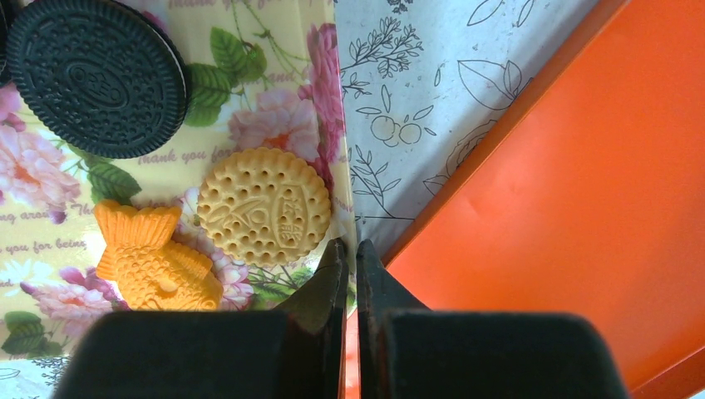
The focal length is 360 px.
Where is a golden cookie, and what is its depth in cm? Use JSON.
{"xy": [263, 197], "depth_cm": 12.8}
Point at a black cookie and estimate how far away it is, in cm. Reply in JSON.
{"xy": [96, 66], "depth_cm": 10.2}
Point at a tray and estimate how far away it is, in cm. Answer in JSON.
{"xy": [278, 32], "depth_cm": 11.2}
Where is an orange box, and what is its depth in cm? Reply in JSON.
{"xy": [559, 228], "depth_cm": 15.8}
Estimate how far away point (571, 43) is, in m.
0.120
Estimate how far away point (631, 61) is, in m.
0.124
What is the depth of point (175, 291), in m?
0.142
